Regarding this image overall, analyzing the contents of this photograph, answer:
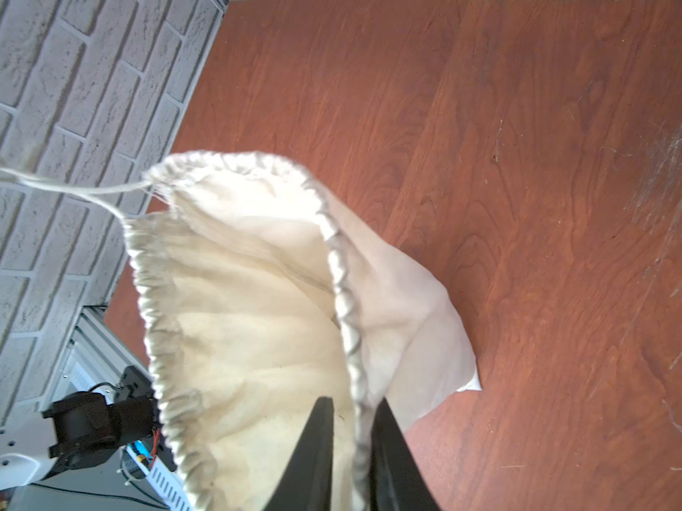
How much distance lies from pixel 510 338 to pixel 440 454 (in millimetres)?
148

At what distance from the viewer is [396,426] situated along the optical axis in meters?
0.073

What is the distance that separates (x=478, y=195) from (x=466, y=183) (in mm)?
22

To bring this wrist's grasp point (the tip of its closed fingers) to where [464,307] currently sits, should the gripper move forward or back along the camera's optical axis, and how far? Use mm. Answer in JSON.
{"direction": "forward", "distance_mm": 245}

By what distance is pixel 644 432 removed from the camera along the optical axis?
0.857ft

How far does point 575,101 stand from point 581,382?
0.296 m

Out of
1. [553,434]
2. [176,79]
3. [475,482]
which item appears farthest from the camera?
[176,79]

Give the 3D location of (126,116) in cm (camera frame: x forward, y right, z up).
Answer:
(60.0, -43.7, 26.7)

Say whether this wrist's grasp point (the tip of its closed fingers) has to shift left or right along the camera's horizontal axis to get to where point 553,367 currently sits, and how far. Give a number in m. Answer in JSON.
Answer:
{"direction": "right", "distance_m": 0.221}

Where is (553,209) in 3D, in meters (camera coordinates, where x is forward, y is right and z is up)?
(0.319, 0.245, 0.050)

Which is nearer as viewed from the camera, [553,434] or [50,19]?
[553,434]

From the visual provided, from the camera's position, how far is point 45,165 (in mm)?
528

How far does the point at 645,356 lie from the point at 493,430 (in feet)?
0.531

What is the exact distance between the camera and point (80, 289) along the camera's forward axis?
63.7 cm

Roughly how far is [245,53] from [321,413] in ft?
2.214

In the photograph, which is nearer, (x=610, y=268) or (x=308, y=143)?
(x=610, y=268)

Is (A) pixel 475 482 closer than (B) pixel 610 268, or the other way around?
(B) pixel 610 268

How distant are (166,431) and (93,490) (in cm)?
64.0

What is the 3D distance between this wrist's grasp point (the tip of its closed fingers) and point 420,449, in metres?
0.305

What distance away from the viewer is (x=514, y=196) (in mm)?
338

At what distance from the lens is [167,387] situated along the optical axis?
0.133 m

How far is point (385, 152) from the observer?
0.416 meters

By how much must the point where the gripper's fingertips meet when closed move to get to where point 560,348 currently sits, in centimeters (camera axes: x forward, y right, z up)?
(20.1, 23.0, -4.3)

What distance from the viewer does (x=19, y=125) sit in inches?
19.15

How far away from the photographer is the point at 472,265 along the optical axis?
345 mm

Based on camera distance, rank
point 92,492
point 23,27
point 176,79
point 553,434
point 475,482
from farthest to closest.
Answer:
point 176,79, point 92,492, point 23,27, point 475,482, point 553,434

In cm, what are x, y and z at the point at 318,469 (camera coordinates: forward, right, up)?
(7.0, -0.5, -4.8)
